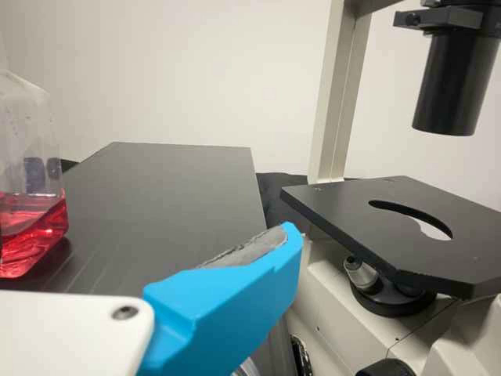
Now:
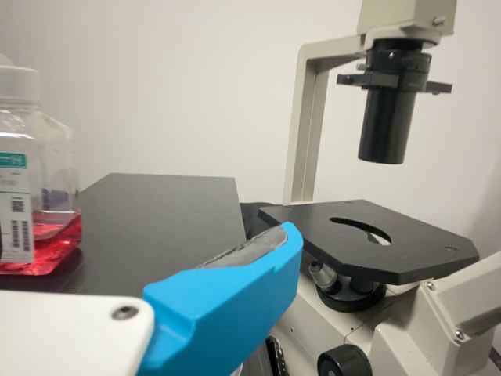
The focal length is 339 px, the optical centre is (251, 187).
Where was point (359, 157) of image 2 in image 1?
[414, 125]
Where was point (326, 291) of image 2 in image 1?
[364, 290]
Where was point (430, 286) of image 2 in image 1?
out of view
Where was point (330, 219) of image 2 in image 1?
[369, 203]
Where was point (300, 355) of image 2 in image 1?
[328, 358]
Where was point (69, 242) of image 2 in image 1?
[52, 232]
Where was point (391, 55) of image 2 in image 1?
out of view
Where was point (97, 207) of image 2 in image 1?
[96, 183]
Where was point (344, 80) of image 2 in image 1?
[408, 18]
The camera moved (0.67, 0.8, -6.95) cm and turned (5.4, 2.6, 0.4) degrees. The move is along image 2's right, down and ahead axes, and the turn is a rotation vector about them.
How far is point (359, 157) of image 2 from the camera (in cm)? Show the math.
Same point in image 1: (414, 125)
Lens distortion: small
Corrected for the turn = (414, 125) rotated by (-5.4, -2.6, -0.4) degrees = (393, 157)
Shift in x = 393 - 359 = 34 px
Pixels from centre = 393 - 251 = 142 px
Depth = (focal length * move right - pixels from centre * move ahead) / shift = (339 * 0.67 - 142 * (-6.95)) / 34 = (227.13 - (-986.9)) / 34 = 1214.03 / 34 = 35.7 cm
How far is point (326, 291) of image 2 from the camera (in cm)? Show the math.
Same point in image 1: (364, 290)
Lens distortion: small
Corrected for the turn = (364, 290) rotated by (-5.4, -2.6, -0.4) degrees = (351, 324)
Shift in y = 324 - 291 = 33 px
Pixels from centre = 324 - 187 = 137 px
Depth = (focal length * move down - pixels from centre * move ahead) / shift = (339 * 0.8 - 137 * (-6.95)) / 33 = (271.2 - (-952.15)) / 33 = 1223.35 / 33 = 37.1 cm
